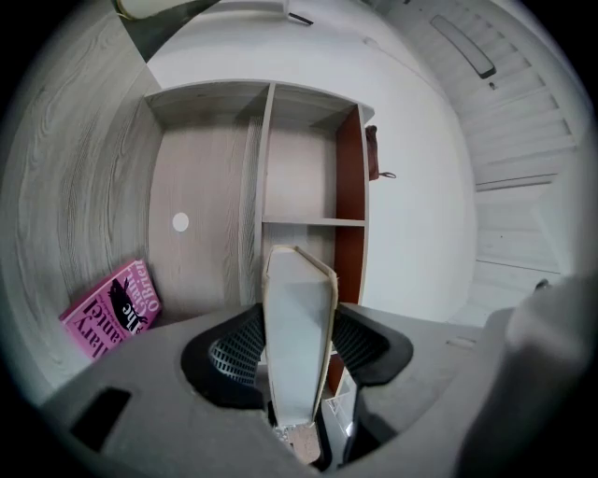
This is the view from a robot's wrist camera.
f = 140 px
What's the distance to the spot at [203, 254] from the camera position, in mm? 325
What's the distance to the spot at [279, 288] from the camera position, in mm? 94
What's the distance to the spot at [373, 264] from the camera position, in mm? 446
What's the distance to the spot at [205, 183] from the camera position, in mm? 317
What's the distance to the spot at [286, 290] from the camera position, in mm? 94
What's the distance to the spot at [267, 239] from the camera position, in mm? 360
